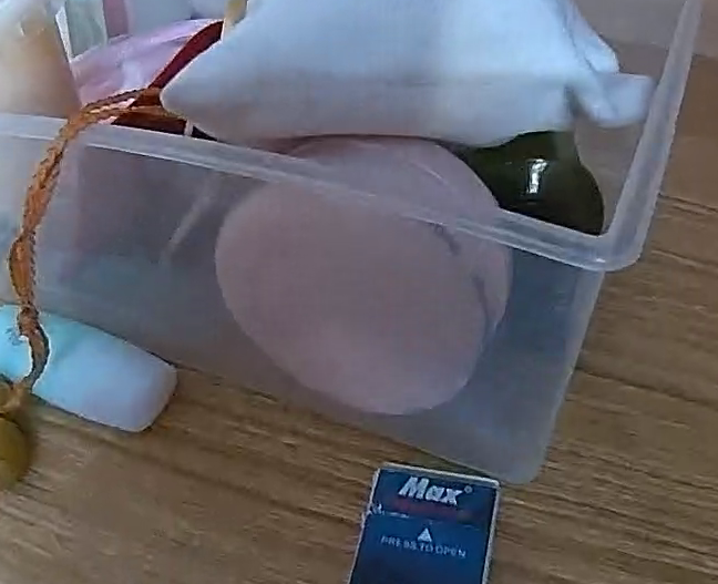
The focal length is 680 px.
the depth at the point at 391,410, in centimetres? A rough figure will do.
approximately 15 cm
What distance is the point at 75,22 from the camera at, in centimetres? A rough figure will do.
approximately 28 cm
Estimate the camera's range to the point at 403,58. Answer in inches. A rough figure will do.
approximately 5 in
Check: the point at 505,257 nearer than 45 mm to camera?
no
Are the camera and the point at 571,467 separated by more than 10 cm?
yes
